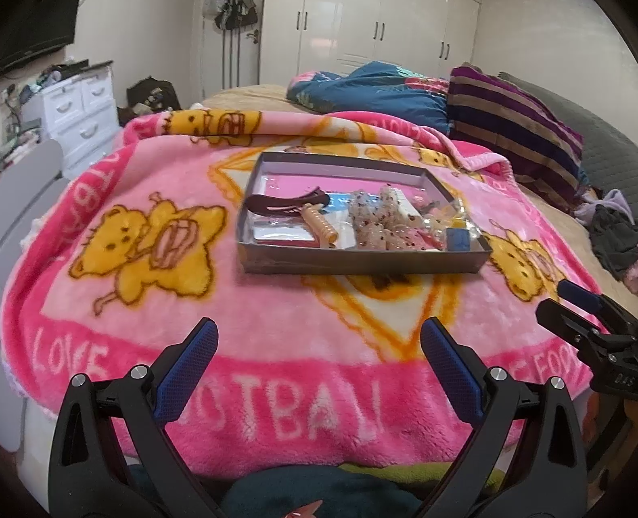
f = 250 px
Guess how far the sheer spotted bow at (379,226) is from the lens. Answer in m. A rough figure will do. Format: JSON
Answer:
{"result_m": 0.27}
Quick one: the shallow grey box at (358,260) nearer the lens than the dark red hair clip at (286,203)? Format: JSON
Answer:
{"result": true}
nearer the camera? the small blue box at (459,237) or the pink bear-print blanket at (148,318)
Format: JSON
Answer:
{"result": "pink bear-print blanket"}
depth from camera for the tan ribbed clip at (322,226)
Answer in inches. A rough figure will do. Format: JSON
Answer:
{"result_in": 10}
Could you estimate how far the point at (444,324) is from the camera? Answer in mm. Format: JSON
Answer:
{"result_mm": 226}
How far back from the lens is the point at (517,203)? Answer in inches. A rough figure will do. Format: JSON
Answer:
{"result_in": 17}
